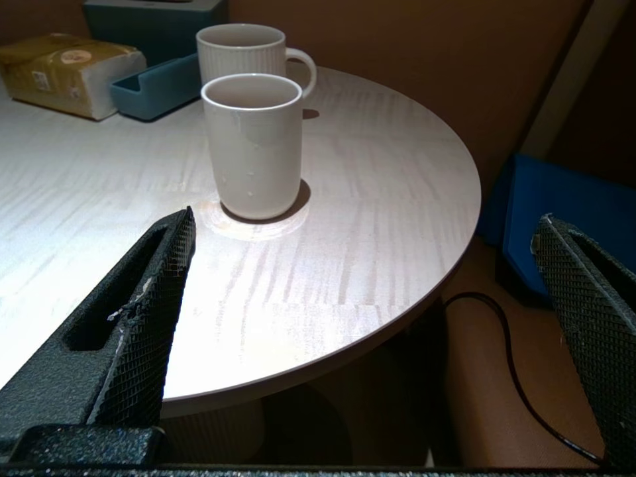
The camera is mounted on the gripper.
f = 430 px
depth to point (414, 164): 425mm
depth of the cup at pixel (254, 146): 300mm
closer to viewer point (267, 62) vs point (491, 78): point (267, 62)
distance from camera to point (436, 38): 653mm
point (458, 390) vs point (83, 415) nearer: point (83, 415)
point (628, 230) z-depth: 655mm
